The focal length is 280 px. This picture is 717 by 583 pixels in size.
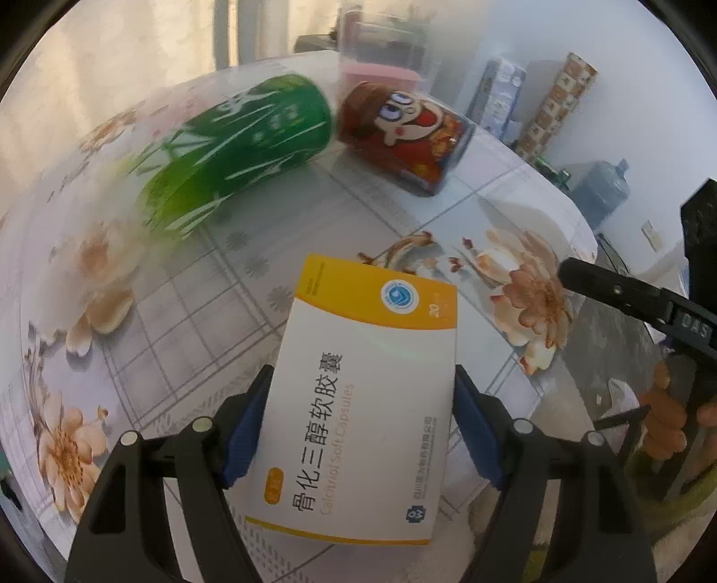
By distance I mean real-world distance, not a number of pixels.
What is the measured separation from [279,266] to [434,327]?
8.6cm

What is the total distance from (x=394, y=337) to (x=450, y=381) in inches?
1.17

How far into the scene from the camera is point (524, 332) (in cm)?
14.9

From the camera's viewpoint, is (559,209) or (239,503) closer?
(239,503)

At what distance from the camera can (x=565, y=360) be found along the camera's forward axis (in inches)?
5.83

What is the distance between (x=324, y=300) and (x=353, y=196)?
0.308 ft

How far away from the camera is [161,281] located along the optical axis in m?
0.13

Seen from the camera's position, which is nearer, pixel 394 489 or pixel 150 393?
pixel 394 489

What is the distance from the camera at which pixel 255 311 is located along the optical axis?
0.429ft

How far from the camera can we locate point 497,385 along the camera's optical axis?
0.432 ft

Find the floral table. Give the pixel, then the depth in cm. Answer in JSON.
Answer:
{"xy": [188, 305], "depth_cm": 12.6}

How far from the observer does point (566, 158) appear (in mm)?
1078

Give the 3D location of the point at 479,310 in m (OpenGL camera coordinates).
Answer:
(0.071, -0.006, -0.150)

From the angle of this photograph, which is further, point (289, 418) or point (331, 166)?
point (331, 166)

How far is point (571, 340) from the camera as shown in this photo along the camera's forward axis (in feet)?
0.51

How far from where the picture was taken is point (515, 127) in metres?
1.12

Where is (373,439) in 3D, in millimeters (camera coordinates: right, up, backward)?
(5, -50, -89)

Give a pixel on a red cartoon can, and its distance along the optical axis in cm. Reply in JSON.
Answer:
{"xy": [403, 135], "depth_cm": 15.9}

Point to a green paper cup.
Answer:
[238,157]

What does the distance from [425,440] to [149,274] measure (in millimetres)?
168
